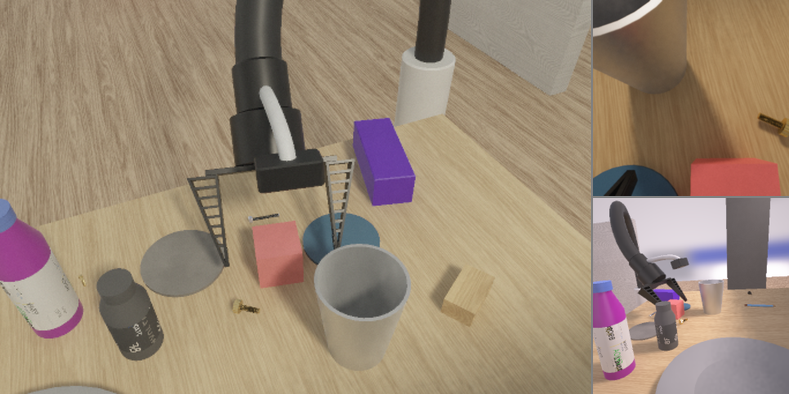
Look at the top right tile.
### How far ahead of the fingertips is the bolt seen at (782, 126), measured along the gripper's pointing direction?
About 3.9 cm.

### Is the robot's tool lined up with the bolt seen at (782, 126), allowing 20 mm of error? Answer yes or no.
No

